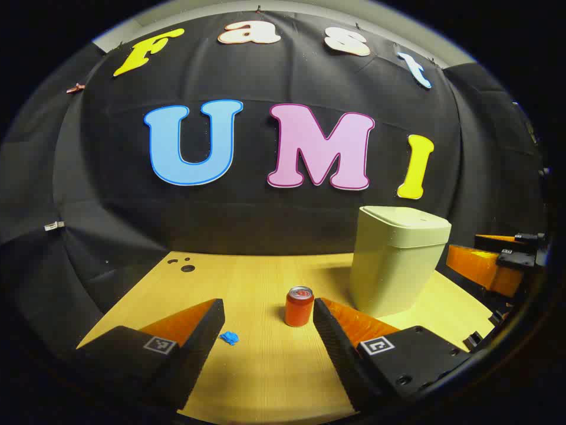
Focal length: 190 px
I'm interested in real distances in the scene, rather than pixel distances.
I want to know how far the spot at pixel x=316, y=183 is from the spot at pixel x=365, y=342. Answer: Best guess: 23.1 in.
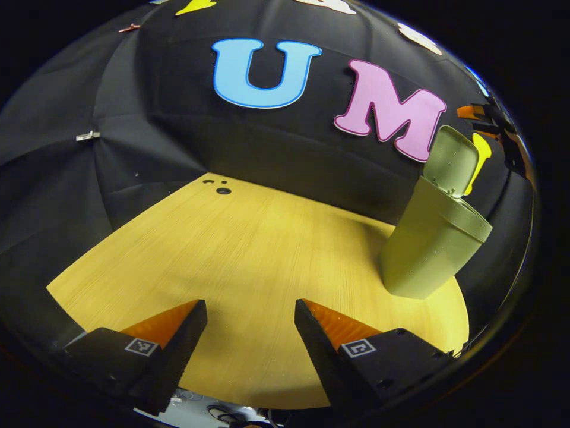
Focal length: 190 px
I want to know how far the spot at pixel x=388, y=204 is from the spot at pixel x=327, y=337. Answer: Best guess: 27.3 in.
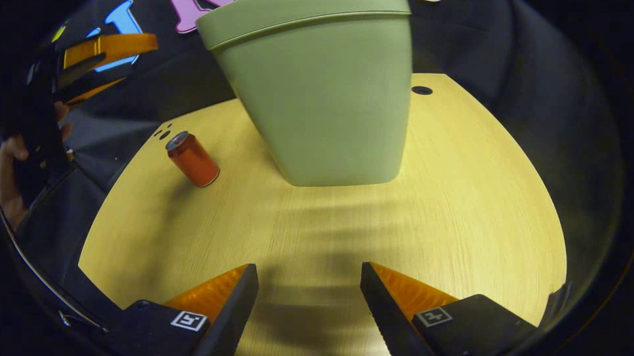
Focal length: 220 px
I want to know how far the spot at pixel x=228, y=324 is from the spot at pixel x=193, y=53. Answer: Best guess: 25.8 in.
